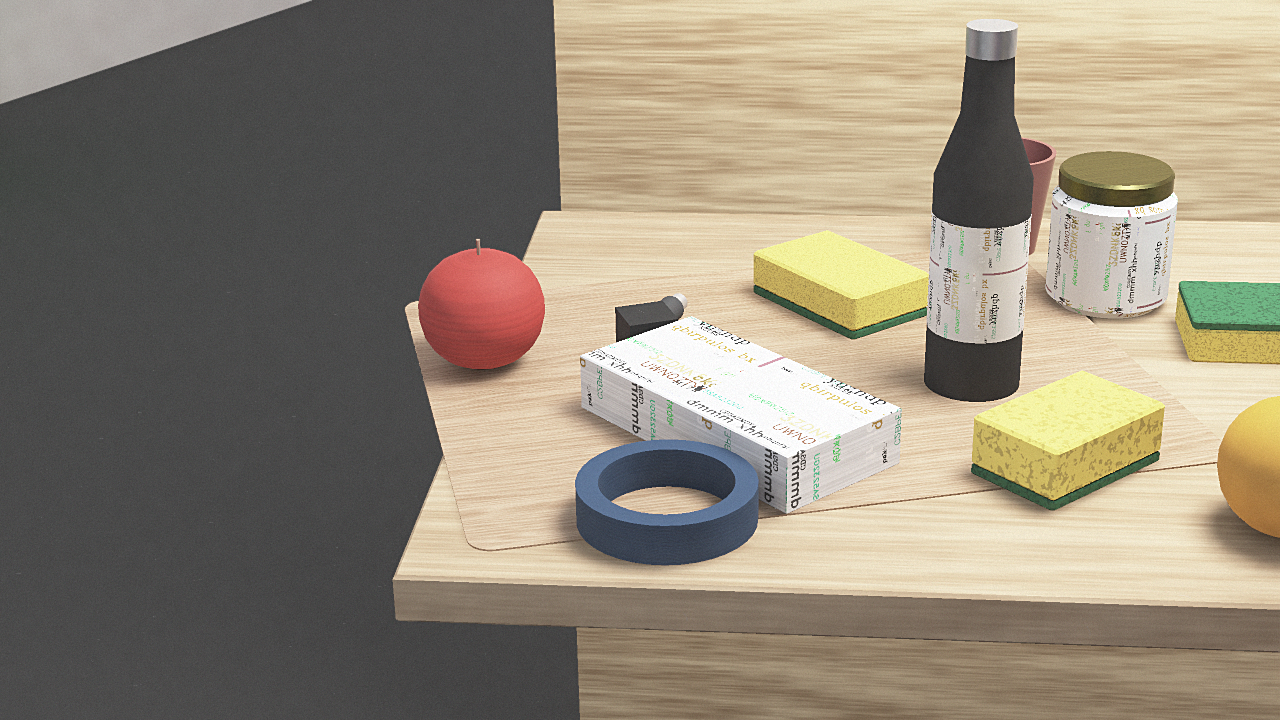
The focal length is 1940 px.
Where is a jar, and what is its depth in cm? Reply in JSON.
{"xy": [1111, 234], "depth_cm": 129.0}
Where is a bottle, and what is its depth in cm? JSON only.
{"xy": [980, 230], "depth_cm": 115.9}
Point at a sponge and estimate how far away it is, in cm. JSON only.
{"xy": [841, 284], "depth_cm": 130.2}
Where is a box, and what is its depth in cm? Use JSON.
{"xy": [744, 408], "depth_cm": 112.0}
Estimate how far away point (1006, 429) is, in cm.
108.9
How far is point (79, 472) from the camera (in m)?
2.853
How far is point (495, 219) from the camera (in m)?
3.802
